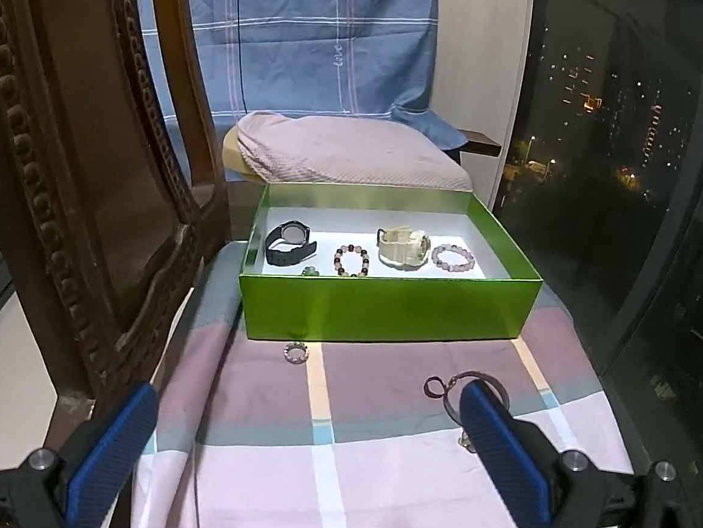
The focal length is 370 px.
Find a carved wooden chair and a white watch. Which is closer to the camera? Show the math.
Carved wooden chair: at (65, 146), depth: about 15.1 cm
White watch: at (402, 247), depth: about 41.7 cm
Compare the depths: 15.1 < 41.7
Answer: carved wooden chair
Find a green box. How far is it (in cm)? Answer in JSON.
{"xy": [386, 310], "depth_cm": 31.4}
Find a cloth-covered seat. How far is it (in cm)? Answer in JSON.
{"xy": [368, 497], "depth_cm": 21.6}
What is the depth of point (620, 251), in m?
0.694
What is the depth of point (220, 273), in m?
0.375
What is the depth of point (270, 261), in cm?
43.4
